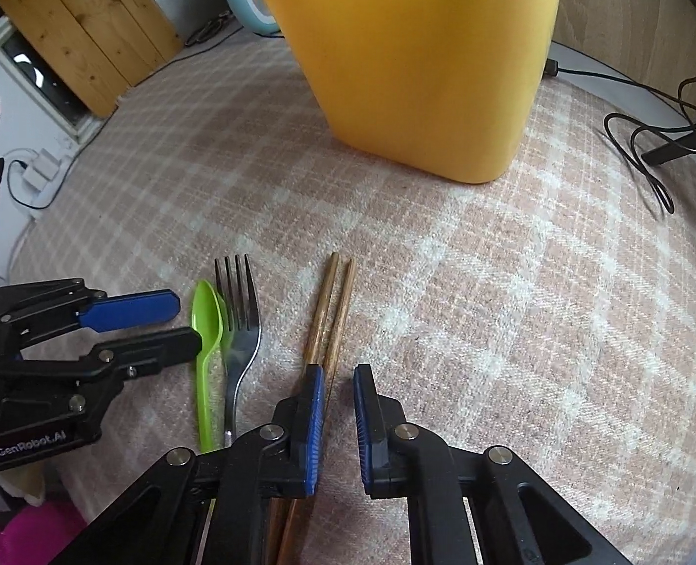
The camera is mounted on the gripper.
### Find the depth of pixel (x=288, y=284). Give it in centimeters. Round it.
15

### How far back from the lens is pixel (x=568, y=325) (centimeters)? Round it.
12

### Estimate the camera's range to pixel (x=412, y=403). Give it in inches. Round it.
5

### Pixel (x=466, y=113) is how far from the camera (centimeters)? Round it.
11

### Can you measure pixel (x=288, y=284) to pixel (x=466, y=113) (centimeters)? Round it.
12

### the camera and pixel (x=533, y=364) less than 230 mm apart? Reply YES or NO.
YES.

